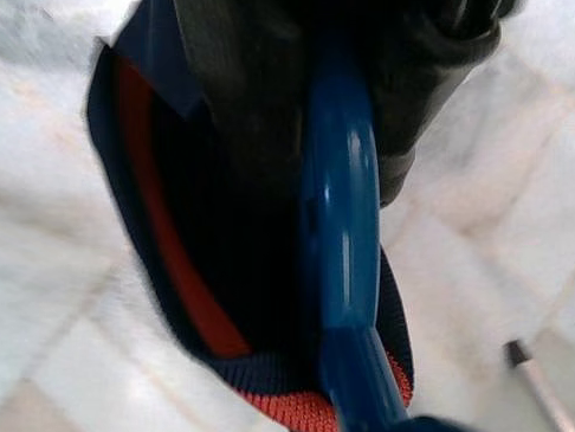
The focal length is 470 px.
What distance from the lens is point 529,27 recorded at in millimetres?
678

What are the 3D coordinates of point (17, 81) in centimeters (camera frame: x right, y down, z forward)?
(-34.0, -17.0, 58.9)

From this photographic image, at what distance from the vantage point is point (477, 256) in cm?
69.7

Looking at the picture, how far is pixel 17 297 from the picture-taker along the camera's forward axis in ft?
2.00

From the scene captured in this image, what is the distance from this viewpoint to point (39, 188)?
60.4 cm

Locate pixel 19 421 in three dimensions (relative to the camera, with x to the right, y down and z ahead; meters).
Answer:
(-0.357, 0.274, 0.625)

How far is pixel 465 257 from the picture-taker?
0.69 meters

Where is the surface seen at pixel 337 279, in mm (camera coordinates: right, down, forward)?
(8, 10, 73)

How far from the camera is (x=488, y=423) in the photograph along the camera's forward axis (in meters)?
0.72

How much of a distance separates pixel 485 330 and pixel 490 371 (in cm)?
6.4

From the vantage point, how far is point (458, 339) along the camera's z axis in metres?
0.70

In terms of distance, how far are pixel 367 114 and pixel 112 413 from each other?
2.272ft

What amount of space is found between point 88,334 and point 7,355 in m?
0.10

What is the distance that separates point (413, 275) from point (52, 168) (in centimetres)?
51.3

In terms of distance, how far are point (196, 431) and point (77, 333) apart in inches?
8.44

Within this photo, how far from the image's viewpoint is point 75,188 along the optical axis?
2.002 ft

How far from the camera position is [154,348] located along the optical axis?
0.64m

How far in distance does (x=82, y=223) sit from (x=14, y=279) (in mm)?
112
